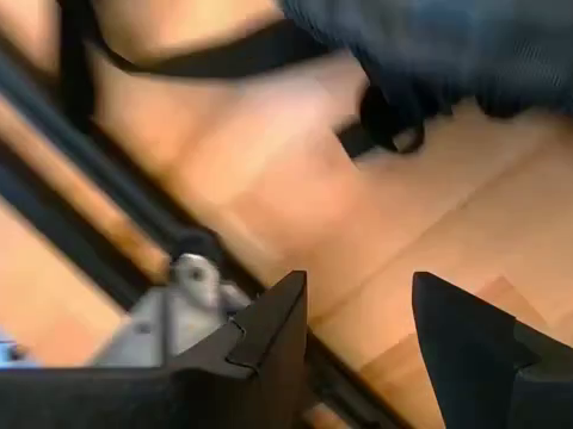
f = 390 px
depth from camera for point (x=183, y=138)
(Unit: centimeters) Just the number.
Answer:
22.9
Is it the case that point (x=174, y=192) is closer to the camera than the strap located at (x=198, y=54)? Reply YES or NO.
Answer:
NO
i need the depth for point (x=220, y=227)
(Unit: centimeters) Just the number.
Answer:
24.1
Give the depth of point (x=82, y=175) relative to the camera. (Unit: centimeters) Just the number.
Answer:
24.8
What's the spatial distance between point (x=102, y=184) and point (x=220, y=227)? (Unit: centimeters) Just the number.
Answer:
7.6
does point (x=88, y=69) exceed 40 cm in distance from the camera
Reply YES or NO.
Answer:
NO
